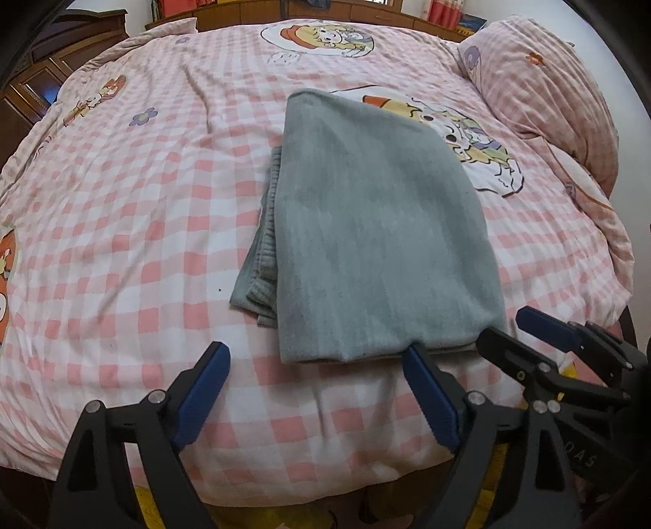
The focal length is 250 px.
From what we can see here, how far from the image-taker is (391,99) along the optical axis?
306 millimetres

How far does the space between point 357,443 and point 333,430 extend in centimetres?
1.6

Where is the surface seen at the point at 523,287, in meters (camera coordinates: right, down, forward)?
(0.178, 0.008, 0.158)

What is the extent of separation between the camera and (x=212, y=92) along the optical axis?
0.299 metres

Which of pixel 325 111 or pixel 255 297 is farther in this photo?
pixel 325 111

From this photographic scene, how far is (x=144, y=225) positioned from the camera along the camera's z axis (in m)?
0.158

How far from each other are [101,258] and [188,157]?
0.128 metres

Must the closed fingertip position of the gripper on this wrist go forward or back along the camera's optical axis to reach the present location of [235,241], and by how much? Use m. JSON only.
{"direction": "forward", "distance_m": 0.026}

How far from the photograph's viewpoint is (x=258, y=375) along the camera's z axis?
119 mm

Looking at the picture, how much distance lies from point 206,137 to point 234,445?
11.18 inches

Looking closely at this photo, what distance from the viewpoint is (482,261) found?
129mm

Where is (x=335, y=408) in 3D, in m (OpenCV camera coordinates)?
(0.011, 0.068, 0.117)

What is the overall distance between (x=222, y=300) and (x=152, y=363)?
0.058 metres

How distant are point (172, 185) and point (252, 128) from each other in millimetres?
110

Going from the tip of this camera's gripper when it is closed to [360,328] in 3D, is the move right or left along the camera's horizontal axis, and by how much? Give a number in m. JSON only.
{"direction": "right", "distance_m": 0.021}

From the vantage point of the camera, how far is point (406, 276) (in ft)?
0.409

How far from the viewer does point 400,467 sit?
11.4 cm

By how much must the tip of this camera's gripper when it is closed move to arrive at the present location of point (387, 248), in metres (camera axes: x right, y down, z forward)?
(0.040, -0.051, 0.001)

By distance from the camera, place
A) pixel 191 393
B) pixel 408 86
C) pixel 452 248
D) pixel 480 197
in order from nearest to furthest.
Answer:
pixel 191 393, pixel 452 248, pixel 480 197, pixel 408 86

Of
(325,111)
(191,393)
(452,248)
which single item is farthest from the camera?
(325,111)

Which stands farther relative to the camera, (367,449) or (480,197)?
(480,197)

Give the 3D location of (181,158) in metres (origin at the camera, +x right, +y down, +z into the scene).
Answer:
(-0.133, -0.120, 0.202)

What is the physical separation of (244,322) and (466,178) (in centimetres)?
18.0

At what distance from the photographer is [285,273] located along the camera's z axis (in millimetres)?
111

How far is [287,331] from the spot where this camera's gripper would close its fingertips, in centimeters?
3.3

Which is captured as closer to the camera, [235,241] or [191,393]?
[191,393]

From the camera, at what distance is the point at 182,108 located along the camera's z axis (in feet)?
0.904
